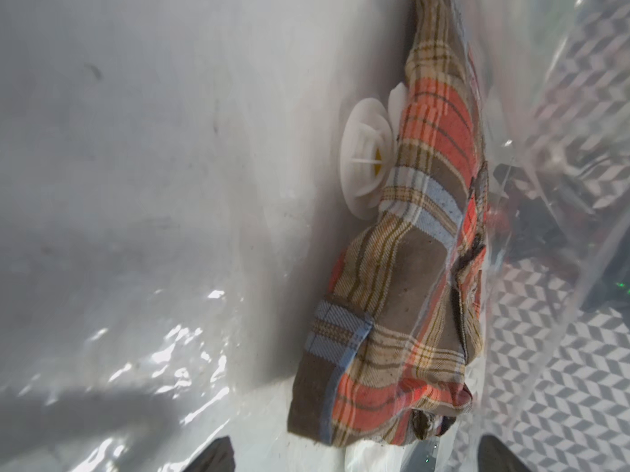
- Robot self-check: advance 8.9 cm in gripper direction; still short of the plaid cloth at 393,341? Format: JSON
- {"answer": false}
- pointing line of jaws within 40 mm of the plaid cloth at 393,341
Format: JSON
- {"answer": true}
